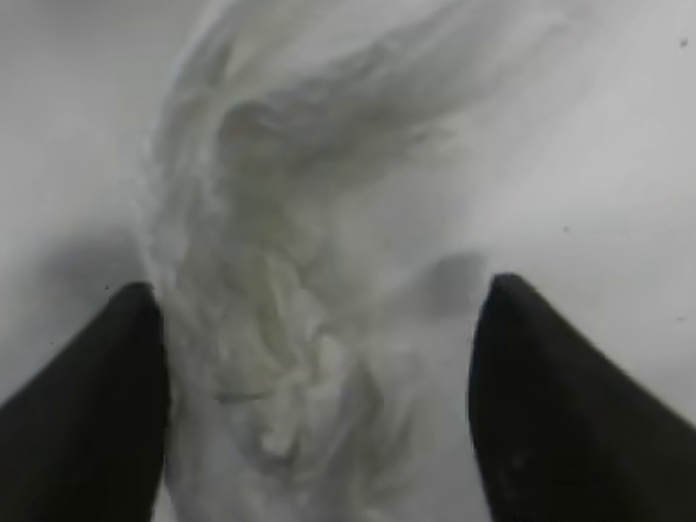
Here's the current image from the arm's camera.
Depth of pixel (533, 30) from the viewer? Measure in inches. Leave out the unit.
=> 4.2
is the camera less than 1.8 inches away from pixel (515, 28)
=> No.
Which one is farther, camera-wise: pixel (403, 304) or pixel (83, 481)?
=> pixel (403, 304)
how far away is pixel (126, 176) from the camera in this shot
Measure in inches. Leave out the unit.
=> 4.5
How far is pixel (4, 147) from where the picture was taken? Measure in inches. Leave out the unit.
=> 4.4
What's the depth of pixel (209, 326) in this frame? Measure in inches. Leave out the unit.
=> 4.8
